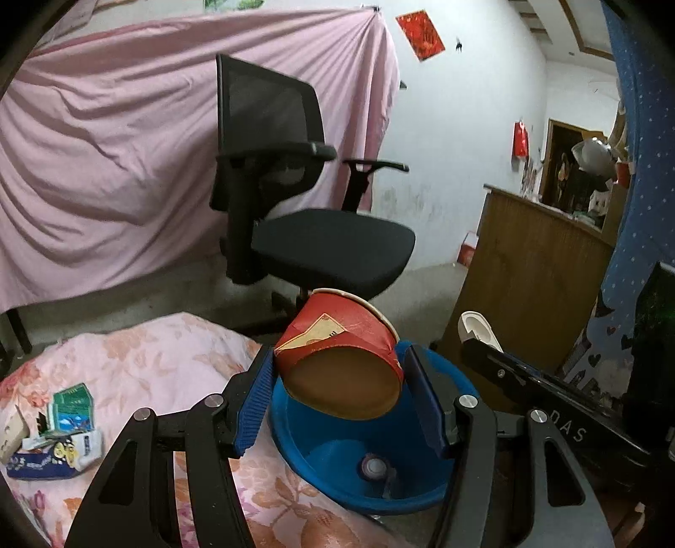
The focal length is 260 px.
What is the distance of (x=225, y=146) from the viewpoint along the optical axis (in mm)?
467

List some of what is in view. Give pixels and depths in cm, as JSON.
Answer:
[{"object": "floral pink cloth", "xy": [160, 363], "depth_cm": 21.5}, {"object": "blue plastic basin", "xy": [338, 476], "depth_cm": 39.6}, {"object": "crushed red paper cup", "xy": [342, 354], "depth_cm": 10.3}, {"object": "small bottle", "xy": [373, 467], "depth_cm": 41.4}, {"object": "black office chair", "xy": [323, 242], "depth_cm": 57.2}, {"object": "wooden cabinet", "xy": [536, 278], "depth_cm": 53.1}]

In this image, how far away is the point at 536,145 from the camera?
2.237 meters

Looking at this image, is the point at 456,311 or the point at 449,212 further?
the point at 449,212

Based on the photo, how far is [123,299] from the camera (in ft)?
2.674

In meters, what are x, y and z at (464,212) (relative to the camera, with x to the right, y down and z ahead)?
(1.016, -0.584, 1.864)

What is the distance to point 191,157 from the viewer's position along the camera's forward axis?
71.2 centimetres

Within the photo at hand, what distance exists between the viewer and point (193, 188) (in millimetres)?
769

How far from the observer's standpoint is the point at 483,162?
172.7 centimetres

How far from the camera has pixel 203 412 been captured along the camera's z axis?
6.5 centimetres

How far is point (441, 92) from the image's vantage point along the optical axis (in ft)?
3.907

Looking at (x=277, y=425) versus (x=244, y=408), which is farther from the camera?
(x=277, y=425)

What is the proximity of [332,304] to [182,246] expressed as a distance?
0.922 metres

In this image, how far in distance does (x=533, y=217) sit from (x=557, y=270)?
0.148 m

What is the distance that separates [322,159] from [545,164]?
3.759m

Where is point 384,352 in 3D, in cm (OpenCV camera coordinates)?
(2.0, 2.9, 10.7)

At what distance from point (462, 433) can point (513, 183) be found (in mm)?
3056

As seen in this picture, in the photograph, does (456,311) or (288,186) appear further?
(288,186)
